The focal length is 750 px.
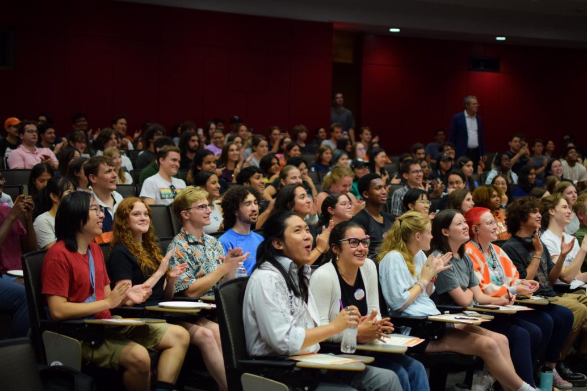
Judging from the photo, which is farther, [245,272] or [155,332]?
[245,272]

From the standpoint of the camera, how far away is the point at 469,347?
13.3 feet

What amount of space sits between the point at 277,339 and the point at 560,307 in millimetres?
2664

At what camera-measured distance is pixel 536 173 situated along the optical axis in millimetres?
10675

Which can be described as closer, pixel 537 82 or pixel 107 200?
pixel 107 200

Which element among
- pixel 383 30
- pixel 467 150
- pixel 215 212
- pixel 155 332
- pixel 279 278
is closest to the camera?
pixel 279 278

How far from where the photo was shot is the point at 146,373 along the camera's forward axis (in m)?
3.44

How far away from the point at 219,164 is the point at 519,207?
359 centimetres

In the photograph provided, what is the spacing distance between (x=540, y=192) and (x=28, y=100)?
7342mm

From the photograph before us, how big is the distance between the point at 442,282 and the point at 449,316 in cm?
53

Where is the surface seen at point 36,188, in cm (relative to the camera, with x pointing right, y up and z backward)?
(-181, 5, -528)

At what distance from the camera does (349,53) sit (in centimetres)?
1502

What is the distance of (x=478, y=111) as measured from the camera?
1558 cm

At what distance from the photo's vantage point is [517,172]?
1174cm

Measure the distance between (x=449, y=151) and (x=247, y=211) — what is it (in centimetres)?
694

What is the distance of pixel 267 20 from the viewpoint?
1265 centimetres

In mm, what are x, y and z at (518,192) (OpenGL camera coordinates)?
(2613, 33, -8622)

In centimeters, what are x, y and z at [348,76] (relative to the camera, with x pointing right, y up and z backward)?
(112, 242, -1509)

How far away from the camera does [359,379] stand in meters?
3.21

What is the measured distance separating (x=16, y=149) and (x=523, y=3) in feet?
27.9

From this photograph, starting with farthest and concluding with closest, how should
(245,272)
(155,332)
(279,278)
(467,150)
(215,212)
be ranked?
(467,150)
(215,212)
(245,272)
(155,332)
(279,278)

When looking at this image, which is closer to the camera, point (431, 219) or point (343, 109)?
point (431, 219)

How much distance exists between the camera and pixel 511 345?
4330mm
